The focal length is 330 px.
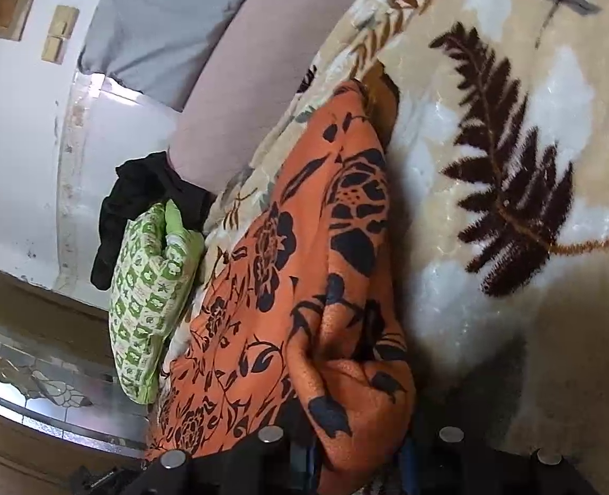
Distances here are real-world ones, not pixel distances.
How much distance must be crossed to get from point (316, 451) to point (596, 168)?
13.4 cm

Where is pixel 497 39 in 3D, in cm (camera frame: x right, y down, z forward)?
(11.3, -13.9, 15.0)

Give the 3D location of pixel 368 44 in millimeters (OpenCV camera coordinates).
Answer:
(63, -241, 326)

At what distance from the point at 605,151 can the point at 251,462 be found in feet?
0.508

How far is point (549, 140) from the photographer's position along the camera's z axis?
0.343ft

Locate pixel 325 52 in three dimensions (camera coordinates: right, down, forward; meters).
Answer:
(0.018, -0.279, 0.406)

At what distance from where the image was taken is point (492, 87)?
0.144 meters

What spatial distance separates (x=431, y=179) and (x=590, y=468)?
0.152m

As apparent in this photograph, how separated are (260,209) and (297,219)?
0.239 meters

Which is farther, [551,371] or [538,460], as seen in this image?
[551,371]

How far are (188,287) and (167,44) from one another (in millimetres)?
495

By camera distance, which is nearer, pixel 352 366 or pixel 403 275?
pixel 352 366

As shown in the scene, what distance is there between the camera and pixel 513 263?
104mm

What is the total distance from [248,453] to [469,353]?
85mm

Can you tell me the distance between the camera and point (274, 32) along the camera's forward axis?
0.425m

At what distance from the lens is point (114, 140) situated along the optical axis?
80.3cm

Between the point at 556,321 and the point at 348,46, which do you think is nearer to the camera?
the point at 556,321

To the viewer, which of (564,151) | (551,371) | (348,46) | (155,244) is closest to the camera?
(551,371)

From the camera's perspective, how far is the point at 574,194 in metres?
0.088

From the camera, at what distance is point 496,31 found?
0.152 m

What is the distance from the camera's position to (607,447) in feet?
0.156

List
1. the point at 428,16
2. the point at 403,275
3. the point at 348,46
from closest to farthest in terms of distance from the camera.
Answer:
the point at 403,275
the point at 428,16
the point at 348,46

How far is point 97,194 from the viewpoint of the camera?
0.922 meters
